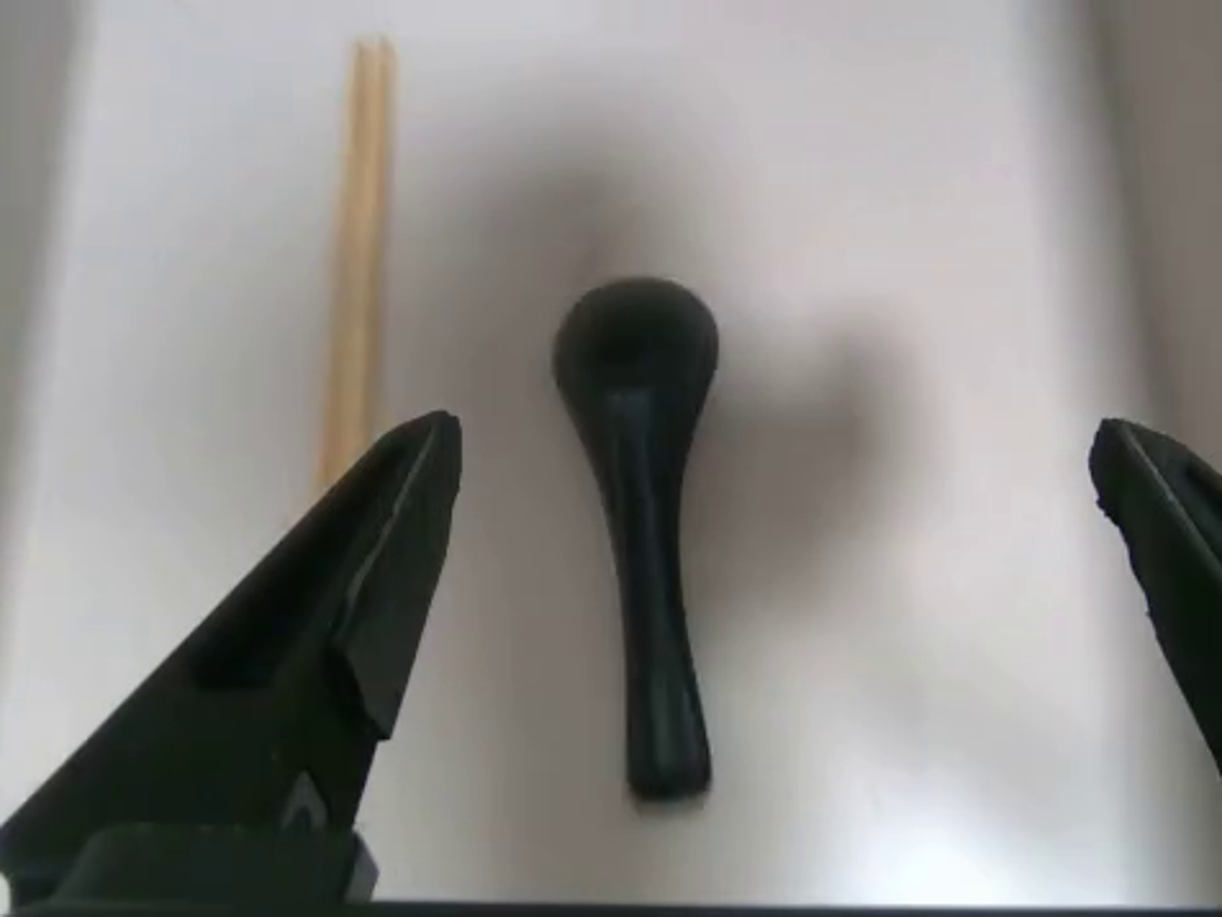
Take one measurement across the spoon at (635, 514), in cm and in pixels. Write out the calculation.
Physical span ~ 14.9 cm
Endpoints: (635, 278), (635, 794)
Apparent span = 794 - 278 = 516 px
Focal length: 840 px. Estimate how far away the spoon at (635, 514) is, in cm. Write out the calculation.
Distance from the camera = focal length * physical span / apparent span = 840 * 14.9 / 516 = 24.3 cm
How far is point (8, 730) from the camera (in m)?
0.229
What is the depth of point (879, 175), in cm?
26.9
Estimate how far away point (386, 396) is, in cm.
25.6
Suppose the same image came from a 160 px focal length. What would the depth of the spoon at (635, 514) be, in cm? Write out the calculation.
Distance from the camera = focal length * physical span / apparent span = 160 * 14.9 / 516 = 4.6 cm
